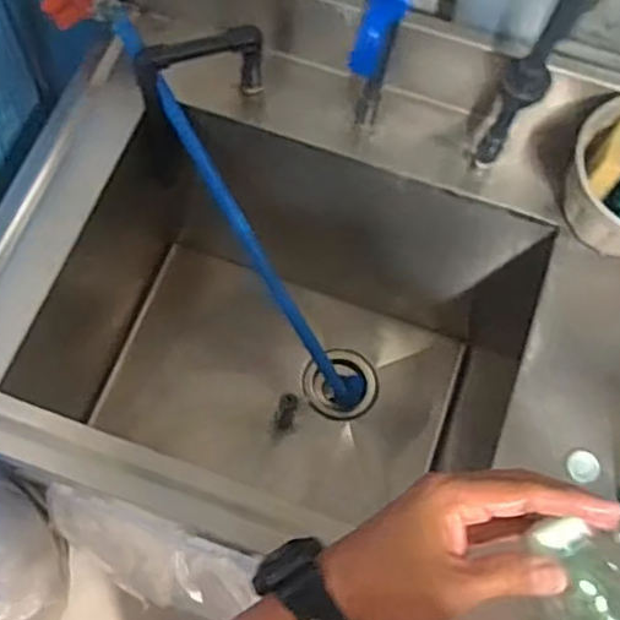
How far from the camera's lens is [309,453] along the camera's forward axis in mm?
1138

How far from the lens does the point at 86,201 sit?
34.47 inches

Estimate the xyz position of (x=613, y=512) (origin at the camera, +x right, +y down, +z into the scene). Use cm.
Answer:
(15.9, 10.9, 40.5)

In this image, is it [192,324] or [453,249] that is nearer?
[453,249]

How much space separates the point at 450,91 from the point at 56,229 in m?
0.504

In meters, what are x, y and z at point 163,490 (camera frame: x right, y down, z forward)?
(-0.145, 0.179, 0.717)

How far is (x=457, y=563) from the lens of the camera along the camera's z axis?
0.401 metres

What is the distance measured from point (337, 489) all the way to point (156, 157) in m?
0.546

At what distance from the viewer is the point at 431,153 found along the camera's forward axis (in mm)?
995

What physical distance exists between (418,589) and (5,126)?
970 mm

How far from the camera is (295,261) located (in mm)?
1185

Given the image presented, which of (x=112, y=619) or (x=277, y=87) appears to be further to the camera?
(x=112, y=619)

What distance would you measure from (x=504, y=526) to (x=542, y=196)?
0.618 metres

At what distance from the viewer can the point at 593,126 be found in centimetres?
86.5

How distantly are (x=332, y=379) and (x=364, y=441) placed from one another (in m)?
0.113

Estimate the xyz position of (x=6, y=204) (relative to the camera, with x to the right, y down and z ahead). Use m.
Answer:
(-0.358, -0.122, 0.873)

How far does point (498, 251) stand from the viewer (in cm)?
100.9

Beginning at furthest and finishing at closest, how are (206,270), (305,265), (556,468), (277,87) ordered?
(206,270), (305,265), (277,87), (556,468)

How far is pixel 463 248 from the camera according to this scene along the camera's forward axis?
40.51 inches

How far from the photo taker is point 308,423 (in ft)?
3.767

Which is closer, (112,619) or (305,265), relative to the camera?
(305,265)

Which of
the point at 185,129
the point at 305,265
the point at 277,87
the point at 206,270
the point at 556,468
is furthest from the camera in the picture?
the point at 206,270

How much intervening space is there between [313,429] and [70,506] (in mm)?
379
